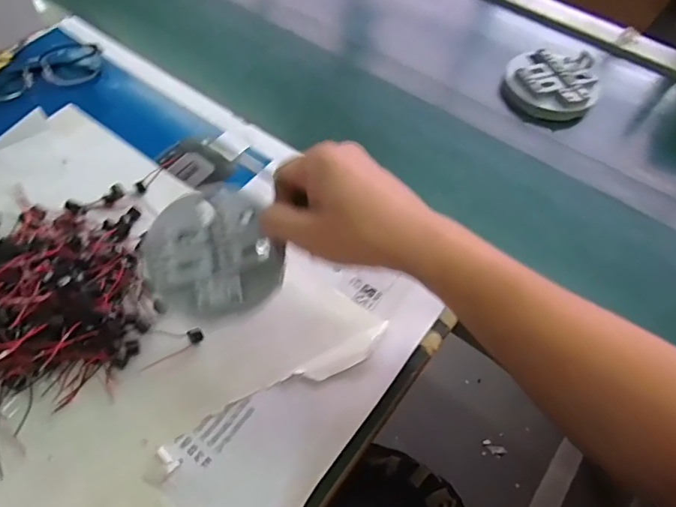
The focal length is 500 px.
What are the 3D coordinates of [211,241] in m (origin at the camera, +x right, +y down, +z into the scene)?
(-0.091, -0.008, 0.354)

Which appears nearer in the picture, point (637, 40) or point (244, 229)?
point (244, 229)

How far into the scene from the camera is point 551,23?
2.263 feet

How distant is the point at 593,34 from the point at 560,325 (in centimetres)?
50.2

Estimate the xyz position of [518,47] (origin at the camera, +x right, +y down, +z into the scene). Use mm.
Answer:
(247, -283, 712)

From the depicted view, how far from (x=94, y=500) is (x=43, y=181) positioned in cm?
30.0

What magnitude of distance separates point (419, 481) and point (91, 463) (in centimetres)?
35.2

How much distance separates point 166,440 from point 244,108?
16.75 inches

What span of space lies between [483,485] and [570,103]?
85.8 centimetres

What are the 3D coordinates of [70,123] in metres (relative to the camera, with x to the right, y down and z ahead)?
(-0.282, -0.137, 0.508)

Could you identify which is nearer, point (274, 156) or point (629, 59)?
point (274, 156)

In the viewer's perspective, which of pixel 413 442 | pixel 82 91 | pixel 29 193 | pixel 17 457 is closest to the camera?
pixel 17 457

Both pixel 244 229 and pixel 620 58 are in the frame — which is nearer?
pixel 244 229

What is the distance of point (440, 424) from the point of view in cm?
115.2

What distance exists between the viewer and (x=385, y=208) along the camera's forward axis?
0.308m

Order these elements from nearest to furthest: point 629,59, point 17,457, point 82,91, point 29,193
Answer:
point 17,457 → point 29,193 → point 82,91 → point 629,59

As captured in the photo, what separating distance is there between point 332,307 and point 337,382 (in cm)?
6.5

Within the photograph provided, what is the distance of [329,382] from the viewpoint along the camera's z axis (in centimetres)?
39.0

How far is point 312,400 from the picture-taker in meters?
0.384

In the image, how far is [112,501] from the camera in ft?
1.083

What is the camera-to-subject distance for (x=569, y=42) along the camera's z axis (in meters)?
0.671

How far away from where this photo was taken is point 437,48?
0.799 meters

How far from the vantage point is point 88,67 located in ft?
1.802
